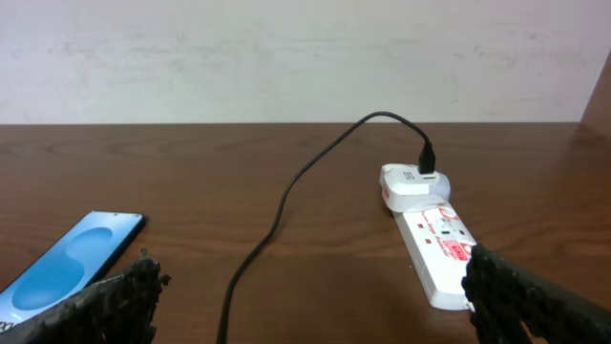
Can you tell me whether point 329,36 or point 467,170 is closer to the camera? point 467,170
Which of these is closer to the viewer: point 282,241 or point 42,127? point 282,241
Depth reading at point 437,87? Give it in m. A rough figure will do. 0.57
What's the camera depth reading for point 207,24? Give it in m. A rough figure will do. 0.52
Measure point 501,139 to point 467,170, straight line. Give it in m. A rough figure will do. 0.15
